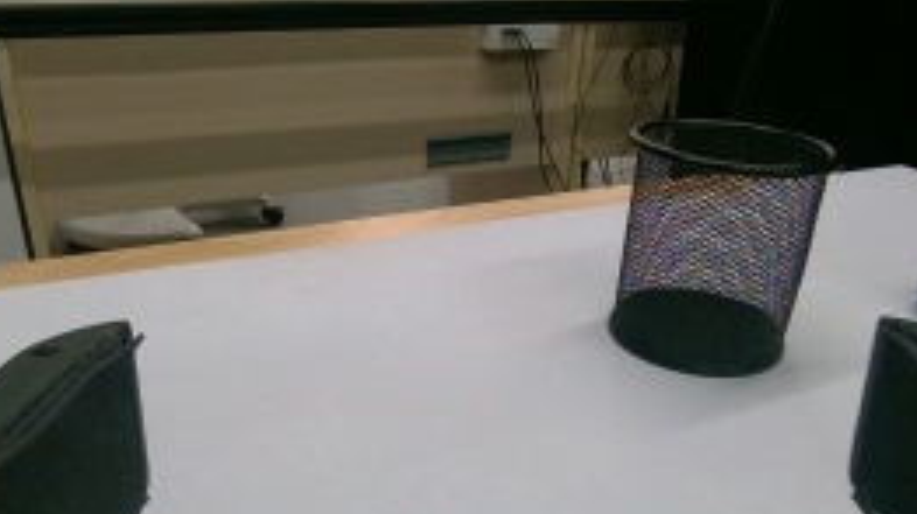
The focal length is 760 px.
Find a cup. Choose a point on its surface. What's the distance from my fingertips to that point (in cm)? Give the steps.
Where the fingertips would meet: pixel (479, 354), depth ≈ 11.4 cm
Cup: pixel (729, 176), depth ≈ 30.3 cm
Ahead = object depth − fingertip depth = 30.3 − 11.4 = 18.9 cm
Right of the fingertips ≈ 11.7 cm
Down from the fingertips ≈ -5.9 cm
Distance = √(ahead² + right² + down²) = √(18.9² + 11.7² + (-5.9)²) = 23.0 cm
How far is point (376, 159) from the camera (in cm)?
161.9
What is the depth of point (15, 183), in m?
1.327
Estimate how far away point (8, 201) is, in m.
1.316
